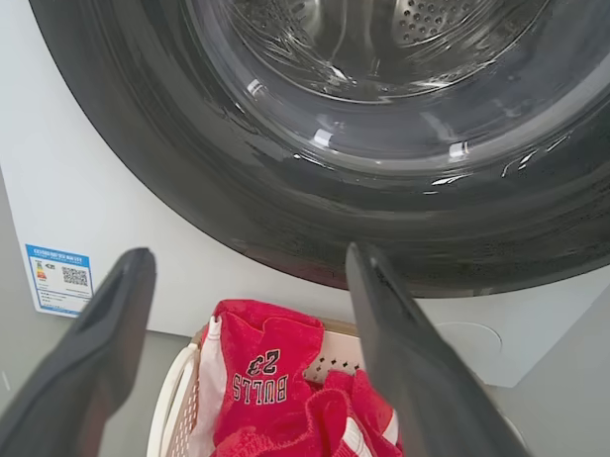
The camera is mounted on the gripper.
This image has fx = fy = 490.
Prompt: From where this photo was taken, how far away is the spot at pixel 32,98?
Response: Looks like 36.5cm.

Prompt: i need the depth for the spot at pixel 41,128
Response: About 38.5cm from the camera.

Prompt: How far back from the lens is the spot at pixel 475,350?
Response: The spot at pixel 475,350 sits about 57.0cm away.

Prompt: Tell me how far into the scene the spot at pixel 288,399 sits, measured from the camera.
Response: Roughly 46.7cm.

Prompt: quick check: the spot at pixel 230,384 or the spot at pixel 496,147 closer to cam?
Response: The spot at pixel 496,147 is in front.

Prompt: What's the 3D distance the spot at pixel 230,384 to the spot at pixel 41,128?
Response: roughly 29.1cm

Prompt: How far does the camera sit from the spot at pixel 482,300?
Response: 51.5cm, roughly.

